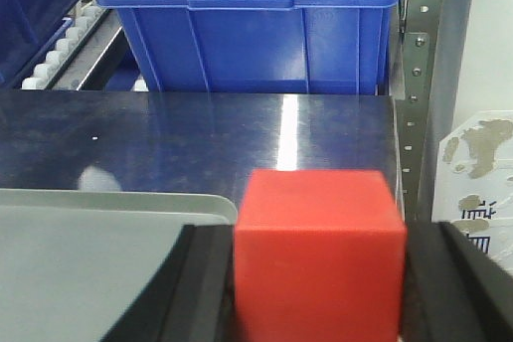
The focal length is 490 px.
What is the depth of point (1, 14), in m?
0.709
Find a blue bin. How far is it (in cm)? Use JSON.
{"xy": [299, 25], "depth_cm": 57.9}
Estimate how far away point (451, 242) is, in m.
0.101
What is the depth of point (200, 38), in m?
0.604
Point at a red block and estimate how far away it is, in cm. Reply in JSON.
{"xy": [321, 234], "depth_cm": 9.0}
